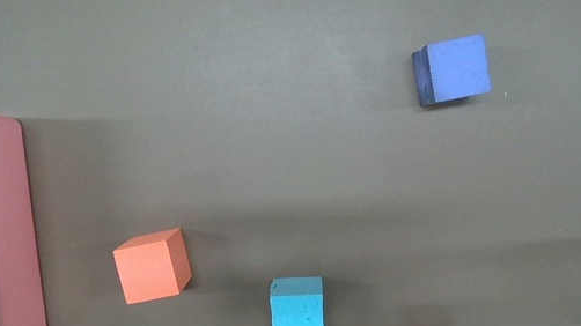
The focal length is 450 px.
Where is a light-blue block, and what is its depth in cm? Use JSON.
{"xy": [295, 297], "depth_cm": 48.4}
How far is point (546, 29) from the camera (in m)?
0.501
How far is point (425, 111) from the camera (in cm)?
51.5
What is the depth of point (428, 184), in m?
0.529
